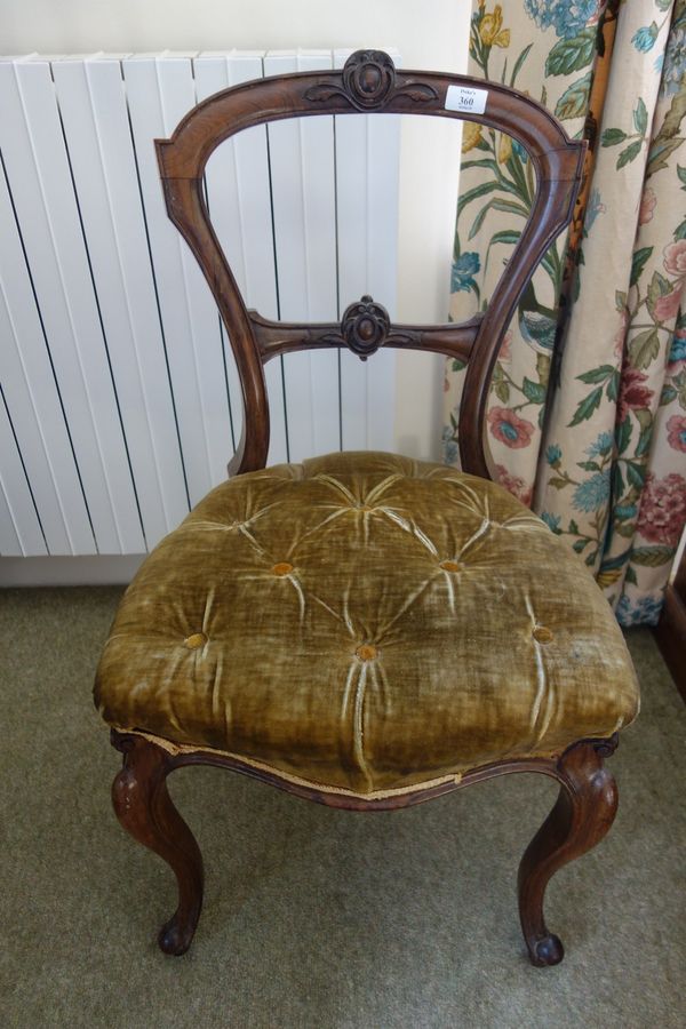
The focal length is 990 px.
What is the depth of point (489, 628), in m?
1.107
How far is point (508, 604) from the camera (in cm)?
113.6
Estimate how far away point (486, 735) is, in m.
1.056
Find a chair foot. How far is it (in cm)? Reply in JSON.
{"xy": [565, 837], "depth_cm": 120.8}
